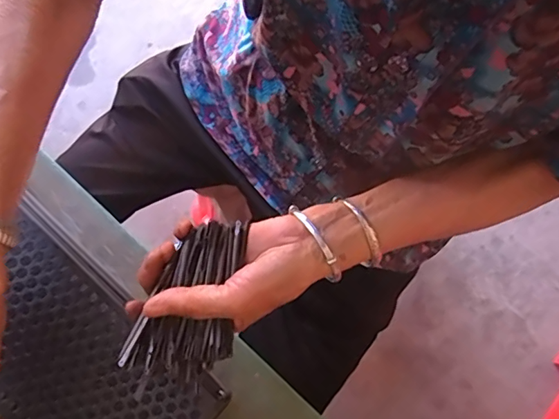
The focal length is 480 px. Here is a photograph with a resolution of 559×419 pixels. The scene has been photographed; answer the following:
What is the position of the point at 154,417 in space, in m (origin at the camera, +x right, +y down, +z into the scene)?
(-0.096, 0.160, 0.370)

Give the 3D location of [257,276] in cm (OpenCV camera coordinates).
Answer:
(-1.5, 4.6, 32.9)

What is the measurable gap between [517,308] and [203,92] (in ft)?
3.020

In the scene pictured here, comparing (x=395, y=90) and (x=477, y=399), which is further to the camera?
(x=477, y=399)

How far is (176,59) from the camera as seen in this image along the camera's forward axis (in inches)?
22.50

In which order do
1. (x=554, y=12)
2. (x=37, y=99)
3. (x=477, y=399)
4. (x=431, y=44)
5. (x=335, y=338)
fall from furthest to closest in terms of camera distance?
(x=477, y=399) → (x=335, y=338) → (x=37, y=99) → (x=431, y=44) → (x=554, y=12)

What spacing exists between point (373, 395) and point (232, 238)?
0.797m

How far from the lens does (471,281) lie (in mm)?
1116

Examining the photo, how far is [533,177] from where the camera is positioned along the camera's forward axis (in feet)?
1.205

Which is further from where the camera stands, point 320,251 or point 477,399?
point 477,399

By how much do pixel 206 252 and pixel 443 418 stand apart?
35.52 inches

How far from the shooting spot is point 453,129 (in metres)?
0.324

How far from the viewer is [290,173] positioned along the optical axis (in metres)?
0.489

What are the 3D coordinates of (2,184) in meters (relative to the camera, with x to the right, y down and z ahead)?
(-0.186, -0.016, 0.322)

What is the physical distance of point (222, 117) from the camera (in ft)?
1.829

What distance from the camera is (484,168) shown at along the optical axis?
1.226ft

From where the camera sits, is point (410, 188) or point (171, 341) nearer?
point (171, 341)

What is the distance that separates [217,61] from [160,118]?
121 mm

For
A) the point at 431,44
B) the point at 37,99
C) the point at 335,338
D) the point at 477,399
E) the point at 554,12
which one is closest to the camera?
the point at 554,12

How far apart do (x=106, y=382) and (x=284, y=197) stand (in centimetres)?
27.0

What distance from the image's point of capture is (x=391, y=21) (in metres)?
0.275

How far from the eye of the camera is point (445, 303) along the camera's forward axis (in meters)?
1.100

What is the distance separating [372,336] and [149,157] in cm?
34.4
